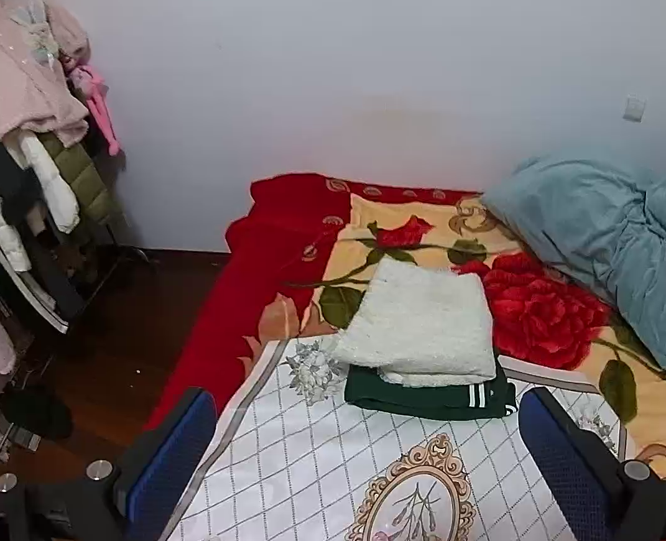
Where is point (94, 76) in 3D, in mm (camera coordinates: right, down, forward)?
(-997, -787, 1191)

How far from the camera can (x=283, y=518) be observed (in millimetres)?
574

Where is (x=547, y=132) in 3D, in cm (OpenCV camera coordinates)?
(69.0, -45.9, 104.2)

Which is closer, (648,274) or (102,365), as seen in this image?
(648,274)

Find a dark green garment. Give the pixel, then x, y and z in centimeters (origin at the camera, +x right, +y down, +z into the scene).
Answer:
(425, 398), at (17.6, 25.0, 69.3)

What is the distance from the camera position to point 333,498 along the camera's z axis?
60.0 centimetres

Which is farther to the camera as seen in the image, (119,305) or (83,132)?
(119,305)

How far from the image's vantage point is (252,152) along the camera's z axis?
1.346 meters

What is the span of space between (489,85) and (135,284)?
1735 mm

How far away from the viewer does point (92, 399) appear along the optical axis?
125.2cm

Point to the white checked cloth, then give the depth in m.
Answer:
(300,485), 0.621 m

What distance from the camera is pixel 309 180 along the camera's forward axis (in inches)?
51.74

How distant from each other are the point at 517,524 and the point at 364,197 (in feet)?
3.427

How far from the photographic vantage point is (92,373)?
1342 millimetres

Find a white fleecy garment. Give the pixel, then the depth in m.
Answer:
(425, 321), 0.722 m

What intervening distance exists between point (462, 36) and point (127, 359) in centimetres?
168.6

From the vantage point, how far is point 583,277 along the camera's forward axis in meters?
0.843

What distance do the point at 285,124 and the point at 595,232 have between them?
1027 mm

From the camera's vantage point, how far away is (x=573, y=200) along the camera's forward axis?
2.694 ft

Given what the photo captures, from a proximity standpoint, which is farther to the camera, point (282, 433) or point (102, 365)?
point (102, 365)
